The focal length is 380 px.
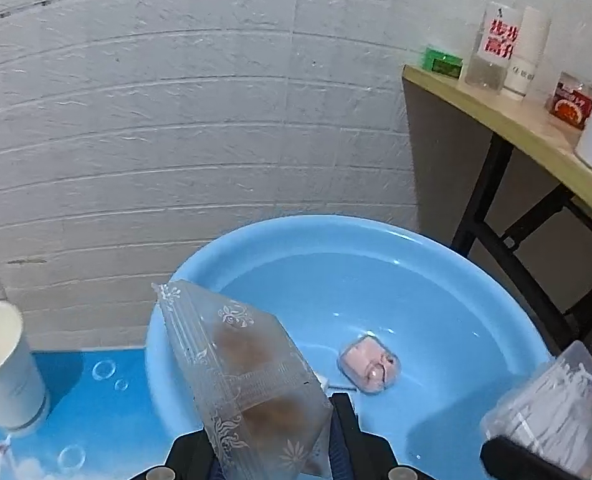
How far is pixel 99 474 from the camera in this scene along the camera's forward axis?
0.195m

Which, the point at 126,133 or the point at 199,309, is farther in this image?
the point at 126,133

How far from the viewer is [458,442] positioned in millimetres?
228

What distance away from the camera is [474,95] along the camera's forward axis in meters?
0.447

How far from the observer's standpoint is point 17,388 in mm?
186

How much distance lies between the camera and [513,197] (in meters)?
0.600

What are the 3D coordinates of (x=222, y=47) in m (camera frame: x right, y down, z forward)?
(-0.105, -0.292, 0.515)

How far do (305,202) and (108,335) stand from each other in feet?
1.747

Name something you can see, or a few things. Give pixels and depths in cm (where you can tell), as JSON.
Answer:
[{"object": "clear snack packet", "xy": [246, 388]}, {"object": "pink case", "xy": [367, 367], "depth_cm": 27.6}]

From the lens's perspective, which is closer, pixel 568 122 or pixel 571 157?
pixel 571 157

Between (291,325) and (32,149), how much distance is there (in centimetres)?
53.1

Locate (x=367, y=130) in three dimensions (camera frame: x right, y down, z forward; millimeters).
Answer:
(125, -194, 645)

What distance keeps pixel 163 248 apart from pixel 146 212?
0.085 metres

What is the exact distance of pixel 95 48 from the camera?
46.3 cm

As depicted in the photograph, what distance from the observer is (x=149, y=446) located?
0.725 feet

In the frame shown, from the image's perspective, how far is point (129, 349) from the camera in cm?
29.0

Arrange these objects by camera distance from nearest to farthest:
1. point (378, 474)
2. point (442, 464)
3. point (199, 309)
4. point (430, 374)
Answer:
point (378, 474)
point (199, 309)
point (442, 464)
point (430, 374)

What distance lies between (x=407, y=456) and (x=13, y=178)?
69.9cm
